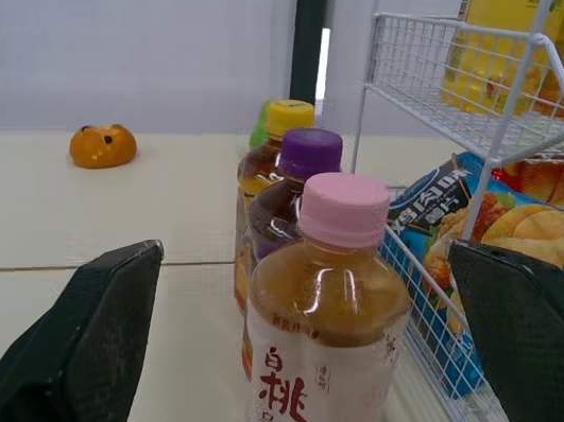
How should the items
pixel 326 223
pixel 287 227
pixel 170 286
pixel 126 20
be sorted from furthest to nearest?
1. pixel 126 20
2. pixel 170 286
3. pixel 287 227
4. pixel 326 223

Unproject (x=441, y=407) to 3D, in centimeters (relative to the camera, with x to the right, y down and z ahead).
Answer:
(9.7, 12.0, 25.5)

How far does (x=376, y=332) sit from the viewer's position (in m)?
0.142

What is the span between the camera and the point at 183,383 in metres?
0.256

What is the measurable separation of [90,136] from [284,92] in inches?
16.91

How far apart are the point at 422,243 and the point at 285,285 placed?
176mm

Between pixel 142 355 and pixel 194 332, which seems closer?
pixel 142 355

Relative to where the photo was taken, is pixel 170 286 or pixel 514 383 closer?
pixel 514 383

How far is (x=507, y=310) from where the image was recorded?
0.262 ft

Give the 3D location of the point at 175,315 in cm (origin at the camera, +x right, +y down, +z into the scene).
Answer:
(-7.9, 7.8, 30.7)

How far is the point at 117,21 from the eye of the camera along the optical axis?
738mm

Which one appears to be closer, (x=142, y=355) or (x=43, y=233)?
(x=142, y=355)

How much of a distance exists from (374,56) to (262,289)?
0.253 meters

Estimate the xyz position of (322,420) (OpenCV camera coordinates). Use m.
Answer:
(0.015, 0.079, 0.156)

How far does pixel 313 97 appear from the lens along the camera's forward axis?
0.841 meters

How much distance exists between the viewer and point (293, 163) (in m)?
0.198

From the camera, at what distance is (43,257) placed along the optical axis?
1.168ft

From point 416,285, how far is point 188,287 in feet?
0.575

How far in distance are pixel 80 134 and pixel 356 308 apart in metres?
0.508

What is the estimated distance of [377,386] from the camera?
6.14 inches

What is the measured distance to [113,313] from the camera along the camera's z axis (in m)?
0.071

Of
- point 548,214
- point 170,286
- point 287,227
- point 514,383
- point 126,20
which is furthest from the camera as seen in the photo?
point 126,20

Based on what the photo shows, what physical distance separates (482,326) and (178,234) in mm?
346
